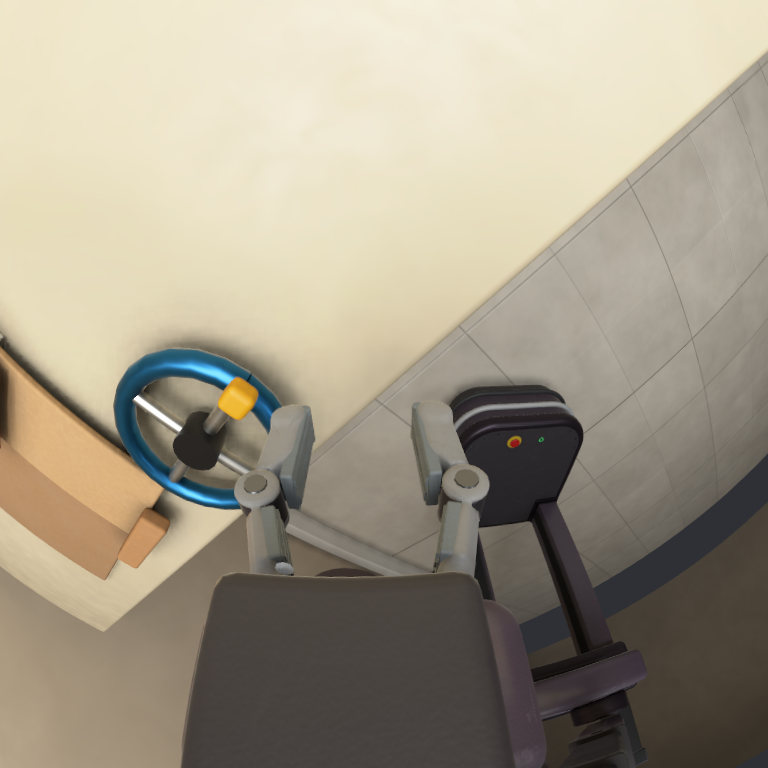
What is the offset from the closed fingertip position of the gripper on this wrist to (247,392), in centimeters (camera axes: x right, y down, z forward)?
(-5.8, -1.4, 4.5)

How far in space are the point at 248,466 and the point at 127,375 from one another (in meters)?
0.09

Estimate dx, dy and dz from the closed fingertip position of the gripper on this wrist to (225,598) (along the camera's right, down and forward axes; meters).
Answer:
(-0.010, 0.005, -0.086)

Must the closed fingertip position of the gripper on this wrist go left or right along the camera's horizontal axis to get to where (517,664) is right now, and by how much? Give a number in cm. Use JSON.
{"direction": "right", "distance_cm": 2.8}

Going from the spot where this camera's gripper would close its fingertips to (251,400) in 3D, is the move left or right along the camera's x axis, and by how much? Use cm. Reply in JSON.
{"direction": "left", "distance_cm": 5.6}

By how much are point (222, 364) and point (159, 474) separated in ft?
0.36

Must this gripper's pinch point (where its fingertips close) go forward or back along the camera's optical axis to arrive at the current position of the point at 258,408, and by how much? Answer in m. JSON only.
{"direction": "forward", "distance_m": 0.062}

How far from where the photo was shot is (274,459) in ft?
0.32

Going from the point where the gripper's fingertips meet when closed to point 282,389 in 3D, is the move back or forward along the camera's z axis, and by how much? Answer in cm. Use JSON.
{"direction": "forward", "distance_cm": 8.8}

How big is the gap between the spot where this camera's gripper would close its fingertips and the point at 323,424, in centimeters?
10.8

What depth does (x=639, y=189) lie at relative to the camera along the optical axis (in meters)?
0.89

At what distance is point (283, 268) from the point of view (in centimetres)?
16.8

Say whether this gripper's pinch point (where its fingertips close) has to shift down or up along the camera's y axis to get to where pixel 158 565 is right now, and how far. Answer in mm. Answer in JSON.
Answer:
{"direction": "down", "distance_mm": 197}

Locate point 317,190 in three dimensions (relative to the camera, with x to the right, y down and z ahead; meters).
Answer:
(-0.031, -0.090, 0.149)

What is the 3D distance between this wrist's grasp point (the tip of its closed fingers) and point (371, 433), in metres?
1.29

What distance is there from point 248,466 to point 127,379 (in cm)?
9.2

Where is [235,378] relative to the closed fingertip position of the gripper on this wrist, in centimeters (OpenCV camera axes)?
(-6.5, -2.1, 4.7)

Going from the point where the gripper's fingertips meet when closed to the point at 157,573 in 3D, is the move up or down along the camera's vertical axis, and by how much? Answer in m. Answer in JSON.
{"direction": "down", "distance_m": 0.218}

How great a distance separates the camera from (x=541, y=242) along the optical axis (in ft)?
0.54

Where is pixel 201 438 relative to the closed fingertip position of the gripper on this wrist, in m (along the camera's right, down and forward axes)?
(-0.097, 0.013, 0.068)
